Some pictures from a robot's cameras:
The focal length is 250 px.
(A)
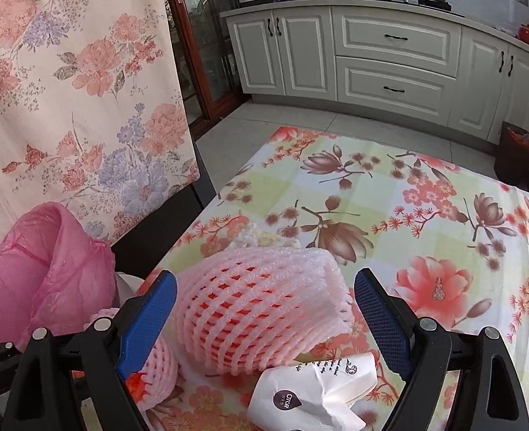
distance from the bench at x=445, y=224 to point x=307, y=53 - 58.6 inches
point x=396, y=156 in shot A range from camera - 11.2 inches
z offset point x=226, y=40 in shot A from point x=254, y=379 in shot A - 58.1 inches
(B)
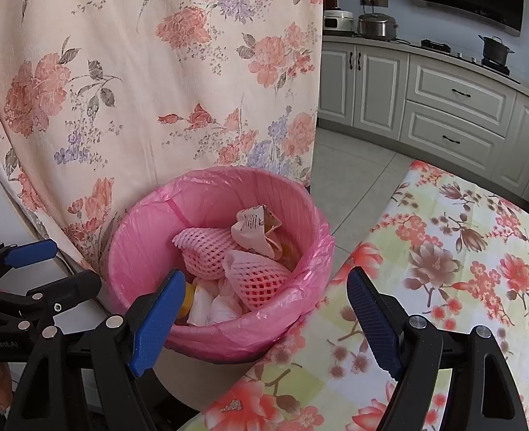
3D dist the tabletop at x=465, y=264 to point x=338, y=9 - 82.3 inches
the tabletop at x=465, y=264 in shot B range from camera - 10.0 inches
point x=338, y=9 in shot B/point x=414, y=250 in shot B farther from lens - point x=338, y=9 in shot B
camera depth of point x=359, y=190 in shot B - 53.2 inches
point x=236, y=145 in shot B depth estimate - 18.0 inches
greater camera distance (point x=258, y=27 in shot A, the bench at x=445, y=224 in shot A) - point x=258, y=27 in shot A
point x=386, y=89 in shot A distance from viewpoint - 47.3 inches
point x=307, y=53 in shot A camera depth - 51.0 inches
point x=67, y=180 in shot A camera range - 13.6 inches
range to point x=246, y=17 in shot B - 13.6 inches
